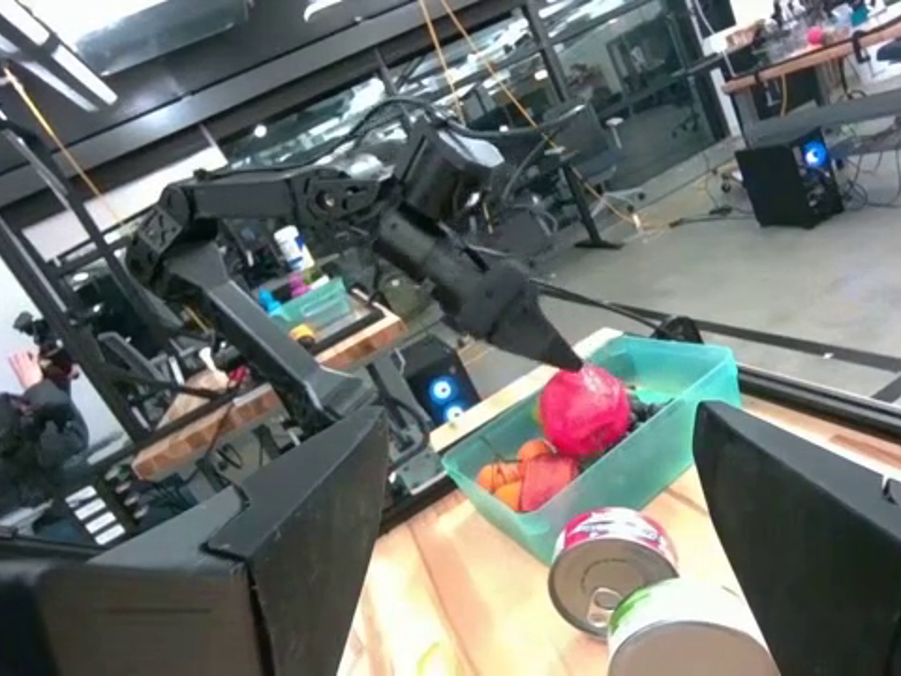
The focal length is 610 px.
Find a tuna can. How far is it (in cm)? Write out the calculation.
Position in the image: (614, 551)
Endpoints: (554, 603), (655, 522)
Size in pixels = √((655 - 554)² + (603 - 522)²) = 129 px
Real size ≈ 8.6 cm
Depth = focal length · real size / size in pixels = 610 · 8.6 / 129 = 40.7 cm
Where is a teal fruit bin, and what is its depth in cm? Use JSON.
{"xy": [635, 472], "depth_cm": 49.9}
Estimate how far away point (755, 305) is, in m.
2.757
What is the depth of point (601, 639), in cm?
41.6
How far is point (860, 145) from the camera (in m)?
3.220
